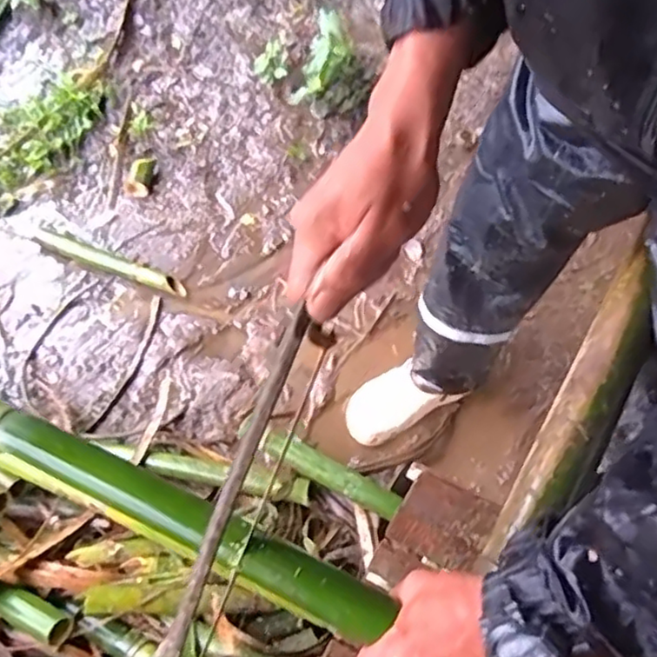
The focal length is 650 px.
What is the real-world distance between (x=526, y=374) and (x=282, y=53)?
96.9cm

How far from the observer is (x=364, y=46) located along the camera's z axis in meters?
1.59

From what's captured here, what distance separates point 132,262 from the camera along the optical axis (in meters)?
1.41

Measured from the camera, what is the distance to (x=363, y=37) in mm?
1620

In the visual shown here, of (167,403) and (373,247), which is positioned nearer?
(373,247)

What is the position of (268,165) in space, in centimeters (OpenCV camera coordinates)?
(-13.8, -37.5, 152.4)

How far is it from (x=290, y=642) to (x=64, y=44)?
152.5 cm

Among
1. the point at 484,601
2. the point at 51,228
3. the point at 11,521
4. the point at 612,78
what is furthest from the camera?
the point at 51,228

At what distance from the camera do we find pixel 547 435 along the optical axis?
59.4 centimetres

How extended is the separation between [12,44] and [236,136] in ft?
2.16

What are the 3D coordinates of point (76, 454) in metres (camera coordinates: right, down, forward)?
(-0.195, 0.098, 0.512)

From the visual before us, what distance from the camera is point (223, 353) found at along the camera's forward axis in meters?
1.31

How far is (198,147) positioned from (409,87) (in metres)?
1.25

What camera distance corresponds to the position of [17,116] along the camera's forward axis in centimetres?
158.8

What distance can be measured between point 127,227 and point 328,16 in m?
0.66

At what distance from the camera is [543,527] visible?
1.381ft

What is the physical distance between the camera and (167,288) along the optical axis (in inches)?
54.56

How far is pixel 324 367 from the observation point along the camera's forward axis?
1273 mm

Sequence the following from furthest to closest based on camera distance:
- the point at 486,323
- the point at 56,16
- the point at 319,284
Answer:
the point at 56,16
the point at 486,323
the point at 319,284

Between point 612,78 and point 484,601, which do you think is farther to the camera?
point 484,601

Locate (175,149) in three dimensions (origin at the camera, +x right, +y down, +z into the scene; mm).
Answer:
(-358, -420, 1558)

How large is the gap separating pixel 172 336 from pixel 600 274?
0.89 m

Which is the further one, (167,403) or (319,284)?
(167,403)
